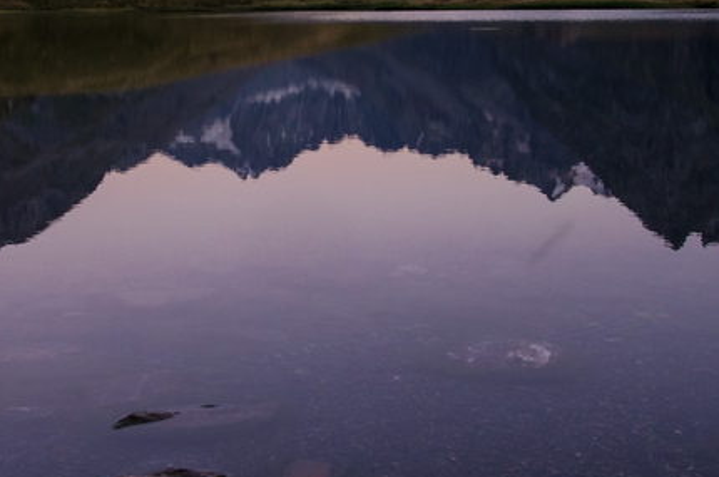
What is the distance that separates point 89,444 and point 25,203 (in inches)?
818

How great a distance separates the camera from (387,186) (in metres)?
40.9

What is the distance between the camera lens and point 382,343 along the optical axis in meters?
22.1

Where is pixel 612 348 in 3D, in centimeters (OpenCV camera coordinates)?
(483, 213, 2233)

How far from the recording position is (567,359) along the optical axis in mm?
21604

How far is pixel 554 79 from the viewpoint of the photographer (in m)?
80.0

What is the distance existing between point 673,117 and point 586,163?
1454 centimetres

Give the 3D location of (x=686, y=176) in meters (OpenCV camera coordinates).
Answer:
(11.95, -2.34, 42.79)

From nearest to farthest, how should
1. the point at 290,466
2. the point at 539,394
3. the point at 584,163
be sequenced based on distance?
the point at 290,466
the point at 539,394
the point at 584,163

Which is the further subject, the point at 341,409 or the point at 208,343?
the point at 208,343

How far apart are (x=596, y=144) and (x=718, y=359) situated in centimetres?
2997

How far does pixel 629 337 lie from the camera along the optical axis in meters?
23.2

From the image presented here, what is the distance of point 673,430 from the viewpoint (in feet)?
59.5

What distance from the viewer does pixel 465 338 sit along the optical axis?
22.6 m

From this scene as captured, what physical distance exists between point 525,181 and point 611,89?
33.0 meters

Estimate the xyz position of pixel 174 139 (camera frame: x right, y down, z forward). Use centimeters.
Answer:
(-885, -471, 5156)

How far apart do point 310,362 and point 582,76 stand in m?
65.3

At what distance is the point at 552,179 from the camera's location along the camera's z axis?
42.3 metres

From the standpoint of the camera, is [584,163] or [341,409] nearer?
[341,409]

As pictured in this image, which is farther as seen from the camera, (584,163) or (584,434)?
(584,163)

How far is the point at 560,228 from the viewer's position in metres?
33.8

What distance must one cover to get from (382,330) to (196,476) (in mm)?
8093

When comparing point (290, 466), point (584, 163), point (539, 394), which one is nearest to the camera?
point (290, 466)
